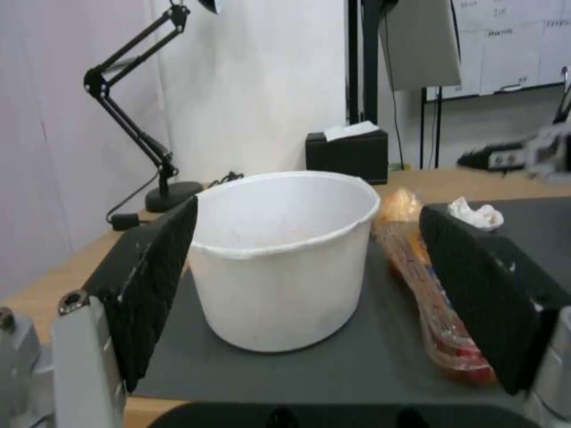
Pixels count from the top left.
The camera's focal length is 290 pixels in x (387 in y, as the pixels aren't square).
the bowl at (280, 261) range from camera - 24.5 cm
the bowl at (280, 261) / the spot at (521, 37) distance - 324.2 cm
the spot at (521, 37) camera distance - 246.7 cm
